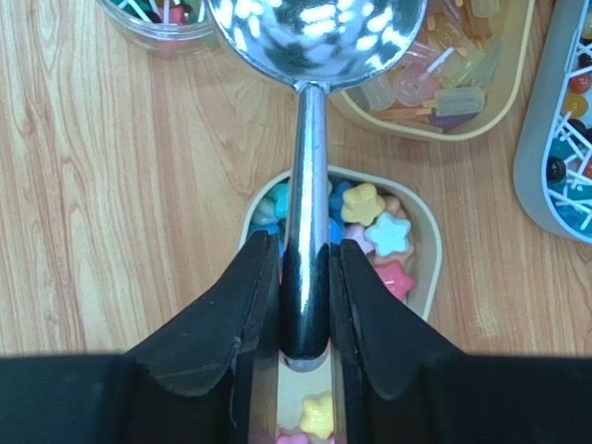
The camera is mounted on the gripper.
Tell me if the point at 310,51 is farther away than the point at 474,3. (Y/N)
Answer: N
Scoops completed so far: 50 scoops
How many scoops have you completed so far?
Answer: I have completed 50 scoops so far.
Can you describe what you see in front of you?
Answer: My black gripper is holding a shiny metal utensil by its handle above a wooden surface. Around it are several containers filled with small colourful pieces, some shaped like stars and others with white sticks.
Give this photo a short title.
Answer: Gripper Holding a Metal Scoop
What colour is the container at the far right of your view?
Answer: Blue-grey
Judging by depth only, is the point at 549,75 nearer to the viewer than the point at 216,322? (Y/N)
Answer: N
